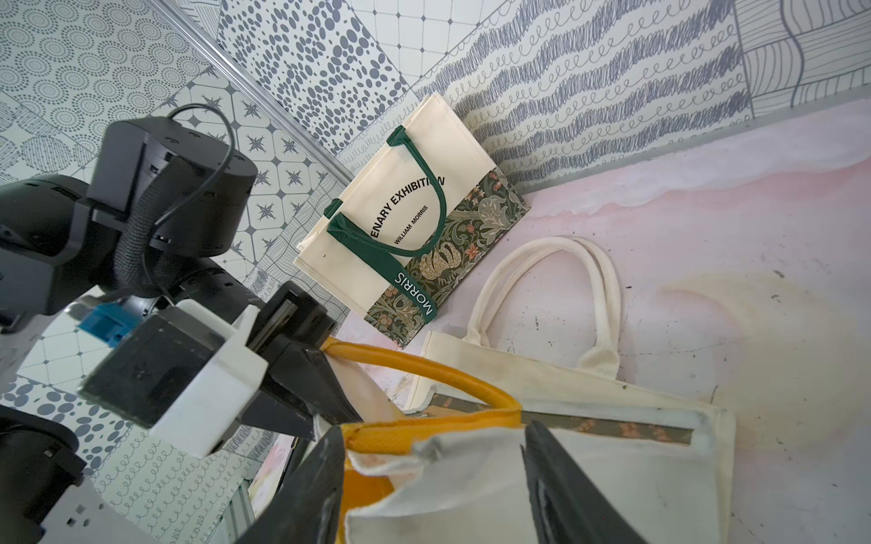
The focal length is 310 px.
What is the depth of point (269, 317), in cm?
19.4
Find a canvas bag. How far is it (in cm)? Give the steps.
Pixel: (431, 182)
Edges: (344, 304), (481, 147)
Span in the image = √((481 − 344)² + (304 − 147)²) = 208 px
Actual span ≈ 33.8 cm
Depth = focal length × actual span / span in the image = 310 × 33.8 / 208 = 50.4 cm
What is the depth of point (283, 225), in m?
0.797
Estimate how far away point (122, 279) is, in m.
0.194
